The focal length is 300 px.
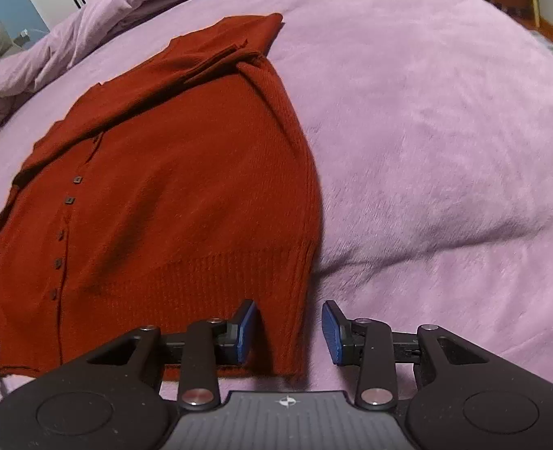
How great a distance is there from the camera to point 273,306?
6.25 inches

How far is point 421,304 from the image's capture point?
5.89 inches

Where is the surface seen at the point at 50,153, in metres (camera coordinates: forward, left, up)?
(0.334, 0.322, 0.104)

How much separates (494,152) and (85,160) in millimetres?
397

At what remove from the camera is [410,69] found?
0.730ft

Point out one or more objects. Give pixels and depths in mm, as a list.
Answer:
- cardigan (170, 187): 224 mm
- bunched purple duvet (120, 13): 712 mm

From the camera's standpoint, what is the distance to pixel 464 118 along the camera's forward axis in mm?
176

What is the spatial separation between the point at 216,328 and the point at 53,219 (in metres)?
0.279

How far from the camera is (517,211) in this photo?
14.2 centimetres

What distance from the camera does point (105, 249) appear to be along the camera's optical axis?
212 mm

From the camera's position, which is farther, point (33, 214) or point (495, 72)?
point (33, 214)

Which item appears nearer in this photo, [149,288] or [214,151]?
[149,288]

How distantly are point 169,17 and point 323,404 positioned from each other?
2.877ft

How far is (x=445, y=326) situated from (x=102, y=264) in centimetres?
23.9

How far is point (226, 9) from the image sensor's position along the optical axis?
0.496 m

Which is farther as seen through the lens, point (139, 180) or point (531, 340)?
point (139, 180)

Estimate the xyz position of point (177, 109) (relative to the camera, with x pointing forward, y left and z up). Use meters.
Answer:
(0.287, 0.103, 0.119)

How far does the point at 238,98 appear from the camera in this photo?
0.868 ft
